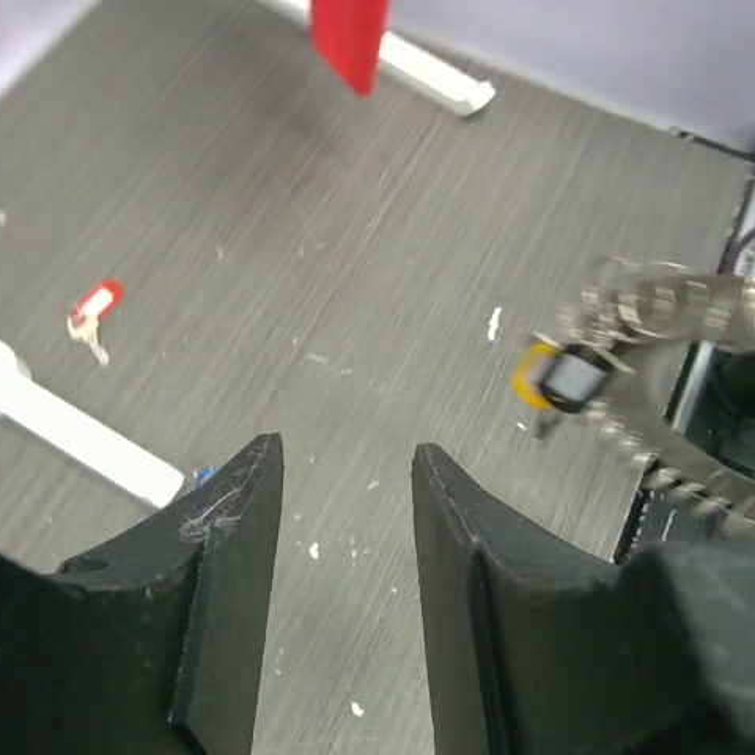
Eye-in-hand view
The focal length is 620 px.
Should the TCP slide left or right to align with the red tag at [104, 298]?
left
After a 70 centimetres push forward along its pointing axis, is the end effector still shy of the red tag at [104, 298]?
no
